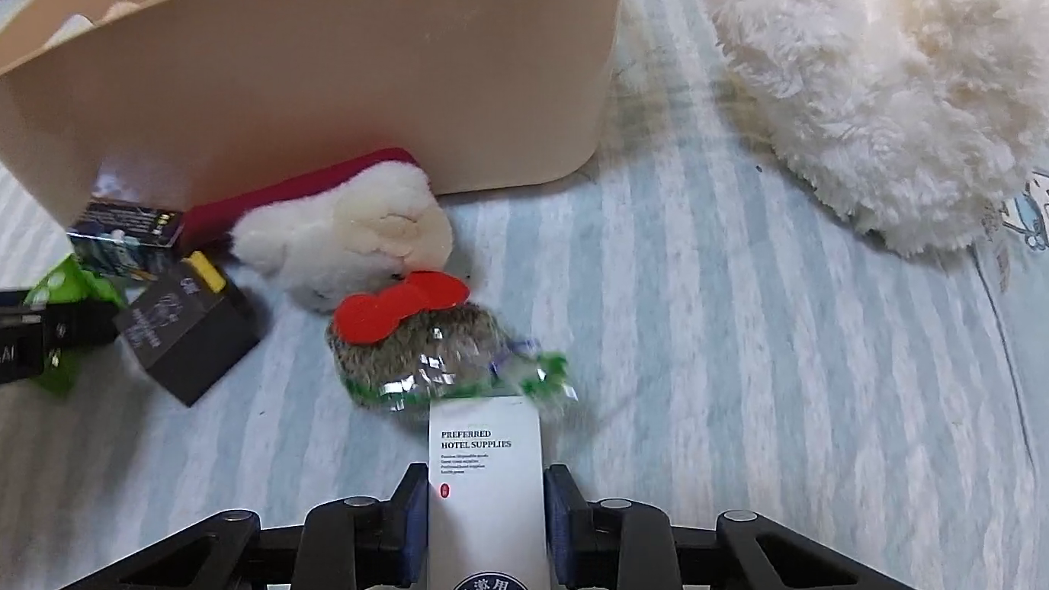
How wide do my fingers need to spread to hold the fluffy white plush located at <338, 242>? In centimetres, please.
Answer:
Around 3.3 centimetres, I'd say.
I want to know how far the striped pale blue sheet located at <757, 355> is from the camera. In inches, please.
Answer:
That's 7.2 inches.
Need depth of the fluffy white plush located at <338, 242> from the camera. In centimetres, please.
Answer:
The camera is 16.3 centimetres from the fluffy white plush located at <338, 242>.
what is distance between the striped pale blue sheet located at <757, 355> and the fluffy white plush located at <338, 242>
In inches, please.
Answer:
roughly 5.7 inches
